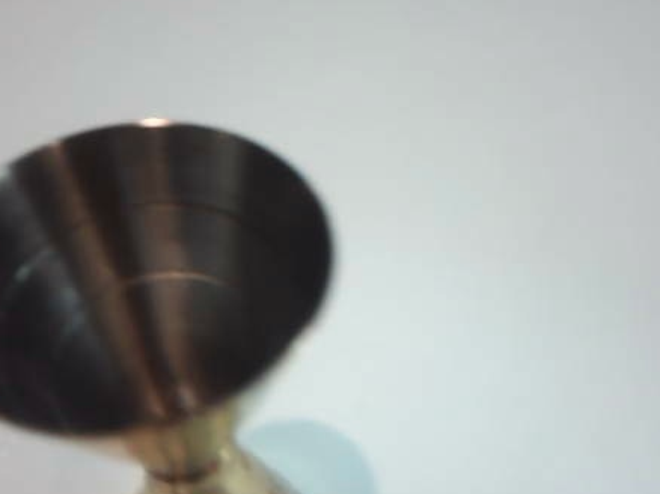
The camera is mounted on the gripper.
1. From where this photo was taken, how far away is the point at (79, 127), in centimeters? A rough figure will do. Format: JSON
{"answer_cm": 27}
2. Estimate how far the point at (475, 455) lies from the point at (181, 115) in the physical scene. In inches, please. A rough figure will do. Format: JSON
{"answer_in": 7}
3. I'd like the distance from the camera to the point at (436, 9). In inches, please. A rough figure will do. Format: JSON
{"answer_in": 13}
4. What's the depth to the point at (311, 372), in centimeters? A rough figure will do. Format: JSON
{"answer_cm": 20}
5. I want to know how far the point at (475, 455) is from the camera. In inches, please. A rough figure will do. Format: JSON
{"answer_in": 7}
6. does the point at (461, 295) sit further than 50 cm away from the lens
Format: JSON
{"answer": false}
